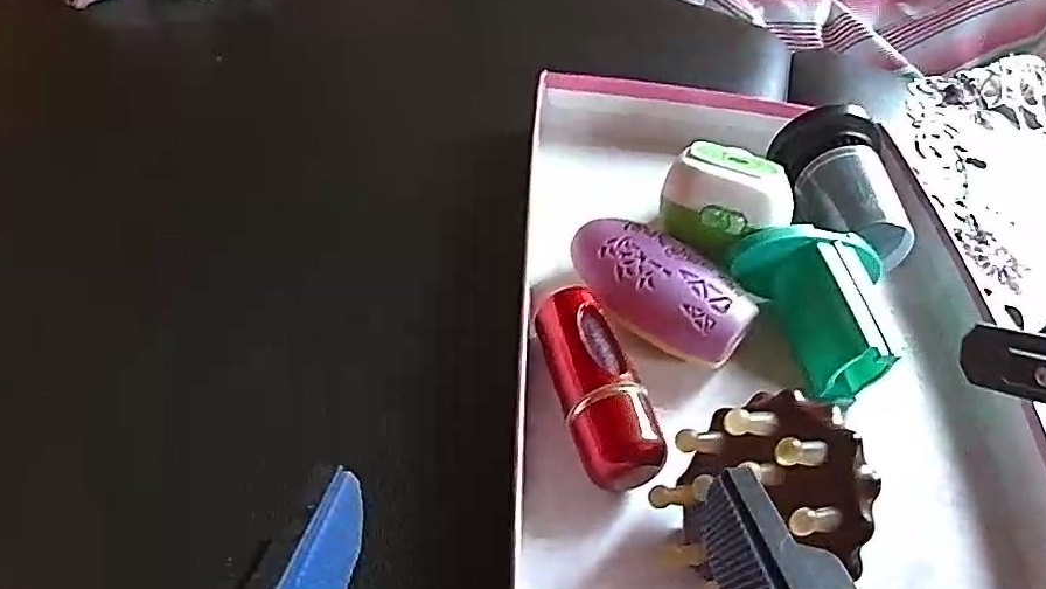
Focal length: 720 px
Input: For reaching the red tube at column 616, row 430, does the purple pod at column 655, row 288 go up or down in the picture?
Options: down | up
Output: down
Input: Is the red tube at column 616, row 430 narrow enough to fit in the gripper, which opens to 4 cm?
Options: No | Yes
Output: Yes
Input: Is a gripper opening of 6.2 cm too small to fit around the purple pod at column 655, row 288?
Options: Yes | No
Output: No
